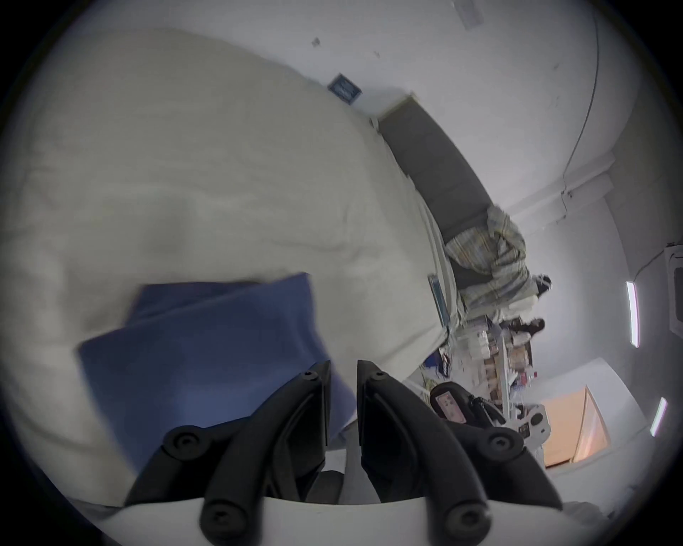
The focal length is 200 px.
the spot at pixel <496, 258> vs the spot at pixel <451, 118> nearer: the spot at pixel <496, 258>
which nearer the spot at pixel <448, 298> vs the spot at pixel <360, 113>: the spot at pixel <448, 298>
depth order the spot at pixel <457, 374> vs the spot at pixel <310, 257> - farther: the spot at pixel <457, 374>
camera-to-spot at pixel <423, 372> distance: 1293 millimeters
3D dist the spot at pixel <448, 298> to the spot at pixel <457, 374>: 1685 millimeters
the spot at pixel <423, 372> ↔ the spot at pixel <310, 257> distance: 1411 millimeters
